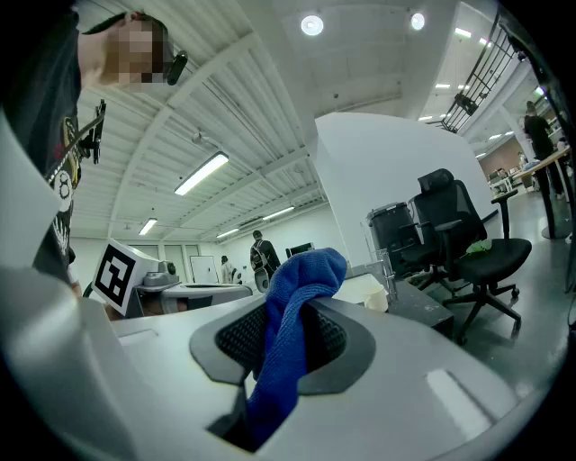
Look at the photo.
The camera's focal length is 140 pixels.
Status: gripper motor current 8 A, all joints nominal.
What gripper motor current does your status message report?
8 A
The spot at <375, 300> and the spot at <207, 158>: distance?
8.5 ft
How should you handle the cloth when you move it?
Pinch it gently between the jaws and lift it slowly so it doesn't snag or slip out.
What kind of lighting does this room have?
It is lit by bright white ceiling lights, some long strips and some round.
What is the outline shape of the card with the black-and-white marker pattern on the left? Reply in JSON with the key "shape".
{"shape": "square"}
does the spot at <375, 300> sit further than 0.7 ft away from the lens
yes
